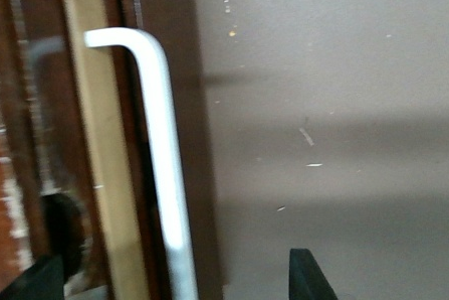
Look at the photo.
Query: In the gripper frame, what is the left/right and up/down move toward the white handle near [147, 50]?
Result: Left: 1.2 cm; up: 8.7 cm
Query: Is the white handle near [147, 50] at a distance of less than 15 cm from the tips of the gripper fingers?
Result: Yes
